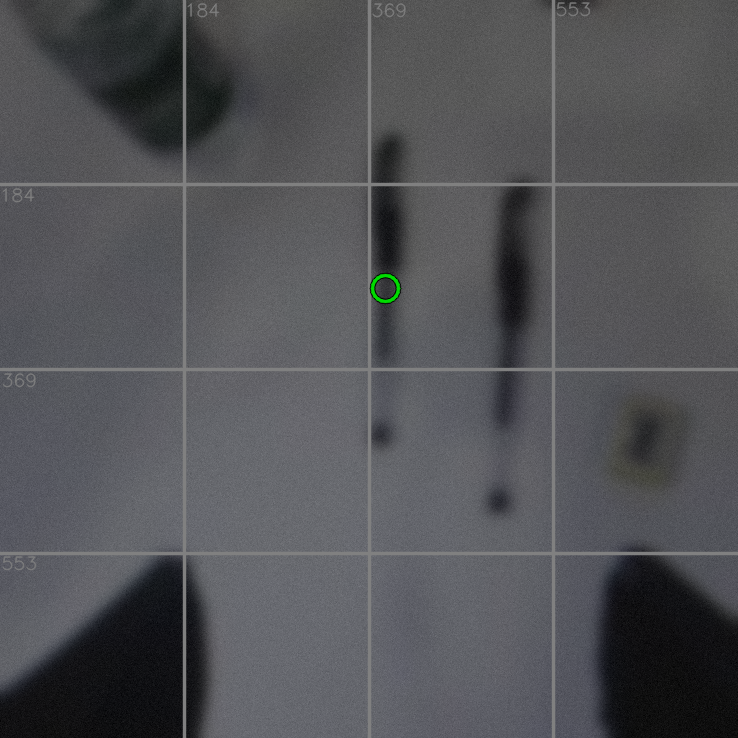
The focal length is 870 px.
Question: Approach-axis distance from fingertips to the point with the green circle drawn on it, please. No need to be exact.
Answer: 288 mm.

